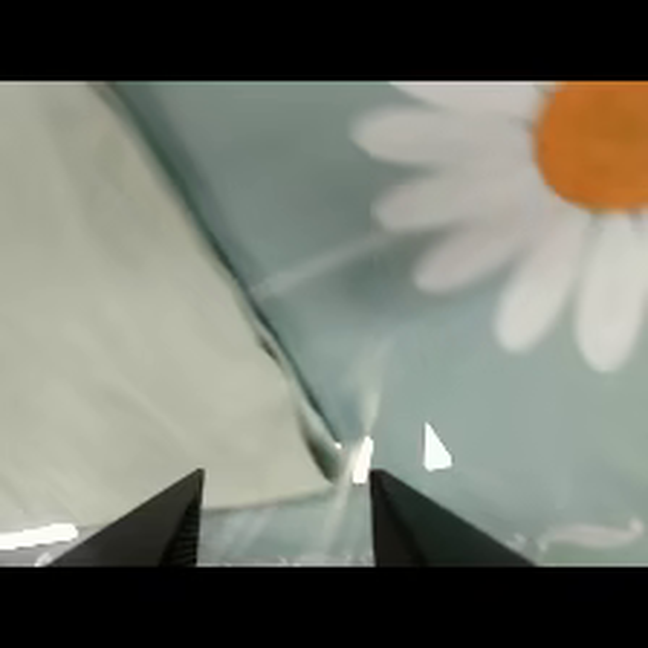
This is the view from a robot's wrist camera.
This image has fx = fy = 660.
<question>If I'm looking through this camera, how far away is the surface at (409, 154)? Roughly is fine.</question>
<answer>I'd estimate 0.17 metres.</answer>
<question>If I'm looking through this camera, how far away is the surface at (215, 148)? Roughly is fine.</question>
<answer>I'd estimate 0.19 metres.</answer>
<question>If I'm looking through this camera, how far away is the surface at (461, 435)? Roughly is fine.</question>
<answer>I'd estimate 0.22 metres.</answer>
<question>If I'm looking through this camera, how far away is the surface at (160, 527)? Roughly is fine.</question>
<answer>I'd estimate 0.15 metres.</answer>
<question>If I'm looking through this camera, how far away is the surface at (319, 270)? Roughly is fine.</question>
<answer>I'd estimate 0.20 metres.</answer>
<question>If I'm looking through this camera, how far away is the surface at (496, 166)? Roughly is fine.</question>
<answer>I'd estimate 0.16 metres.</answer>
